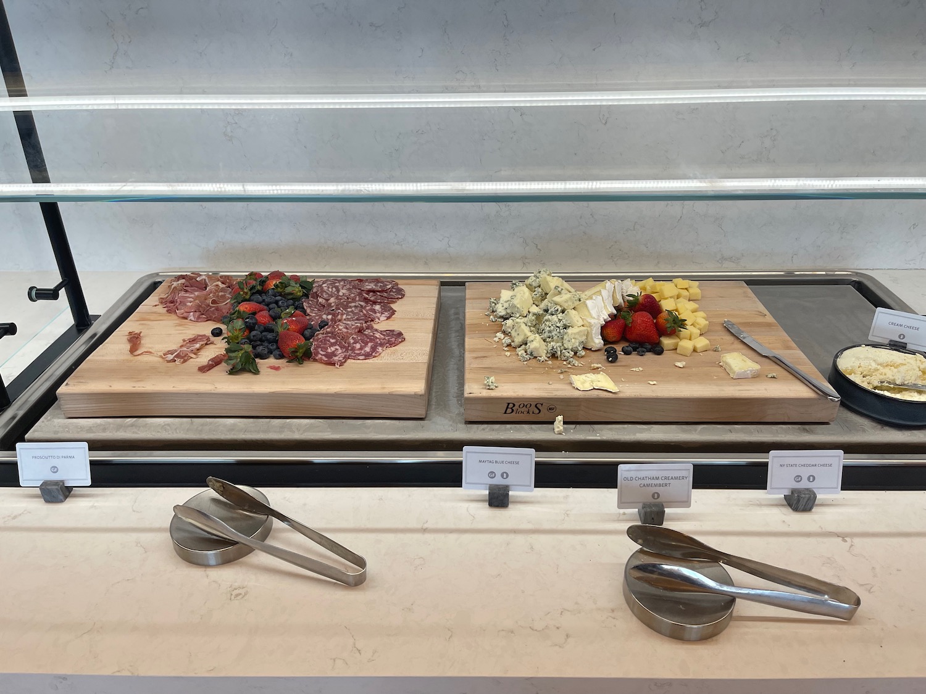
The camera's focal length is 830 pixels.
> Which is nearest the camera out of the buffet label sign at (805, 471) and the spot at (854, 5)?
buffet label sign at (805, 471)
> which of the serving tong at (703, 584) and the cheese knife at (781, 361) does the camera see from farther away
cheese knife
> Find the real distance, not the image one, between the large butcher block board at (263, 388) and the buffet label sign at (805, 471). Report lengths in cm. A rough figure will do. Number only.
64
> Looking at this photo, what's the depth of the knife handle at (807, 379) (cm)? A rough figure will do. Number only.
99
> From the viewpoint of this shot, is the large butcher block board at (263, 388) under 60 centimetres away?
No.
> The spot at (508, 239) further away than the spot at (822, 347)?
Yes.
